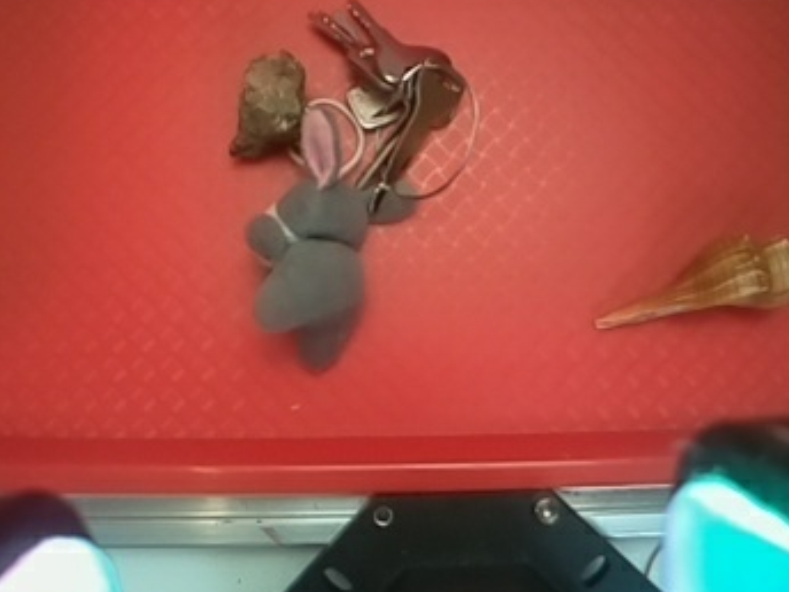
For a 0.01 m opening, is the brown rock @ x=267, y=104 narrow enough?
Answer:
nope
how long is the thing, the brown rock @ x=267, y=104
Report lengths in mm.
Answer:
39
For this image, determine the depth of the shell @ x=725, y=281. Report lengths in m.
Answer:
0.277
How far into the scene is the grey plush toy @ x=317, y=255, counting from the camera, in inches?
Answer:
10.3
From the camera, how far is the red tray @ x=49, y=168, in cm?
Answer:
29.4
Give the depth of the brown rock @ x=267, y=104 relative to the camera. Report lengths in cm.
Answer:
26.7
